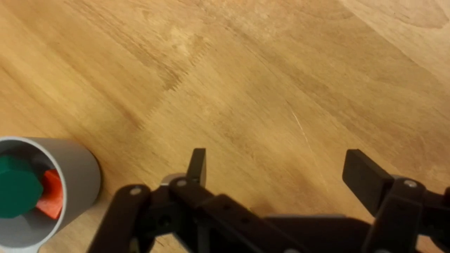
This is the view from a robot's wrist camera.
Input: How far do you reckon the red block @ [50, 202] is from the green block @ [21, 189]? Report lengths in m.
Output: 0.028
